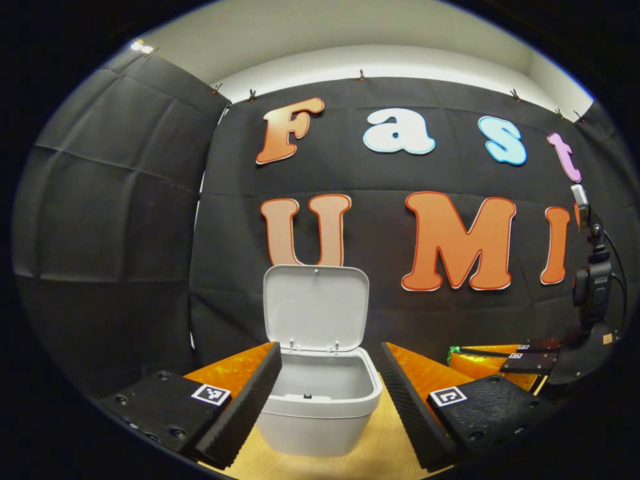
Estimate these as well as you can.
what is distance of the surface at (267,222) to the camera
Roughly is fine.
Close to 0.79 m.
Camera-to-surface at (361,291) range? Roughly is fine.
Roughly 0.42 m.
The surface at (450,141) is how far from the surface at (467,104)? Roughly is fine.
~0.28 m
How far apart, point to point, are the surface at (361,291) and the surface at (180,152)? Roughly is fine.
~0.94 m
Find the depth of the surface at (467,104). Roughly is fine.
0.54 m or so.
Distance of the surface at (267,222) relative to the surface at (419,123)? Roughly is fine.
About 0.73 m, straight-line.
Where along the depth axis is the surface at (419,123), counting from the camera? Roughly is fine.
I'd say 0.62 m.
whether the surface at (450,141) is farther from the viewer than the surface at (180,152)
Nope.
